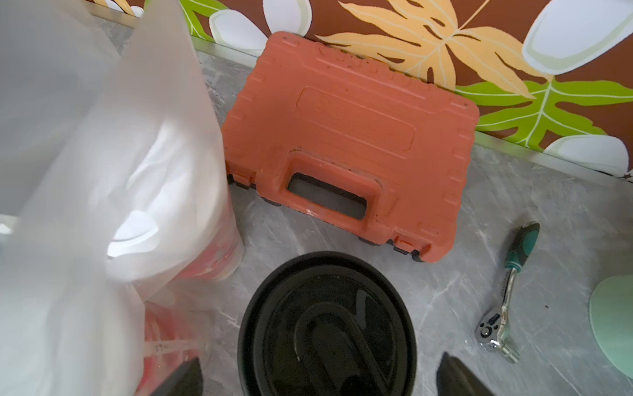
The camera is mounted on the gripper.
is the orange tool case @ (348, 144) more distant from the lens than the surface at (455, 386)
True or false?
true
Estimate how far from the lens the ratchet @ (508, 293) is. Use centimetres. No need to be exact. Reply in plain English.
The ratchet @ (508, 293) appears at a camera distance of 31 centimetres.
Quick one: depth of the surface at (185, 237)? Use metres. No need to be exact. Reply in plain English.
The surface at (185, 237) lies at roughly 0.15 metres from the camera.
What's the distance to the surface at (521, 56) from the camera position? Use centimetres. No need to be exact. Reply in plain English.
From the viewpoint of this photo, the surface at (521, 56) is 33 centimetres away.
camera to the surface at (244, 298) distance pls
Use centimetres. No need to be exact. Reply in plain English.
The camera sees the surface at (244, 298) at a depth of 31 centimetres.
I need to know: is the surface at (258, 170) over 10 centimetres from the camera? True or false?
true
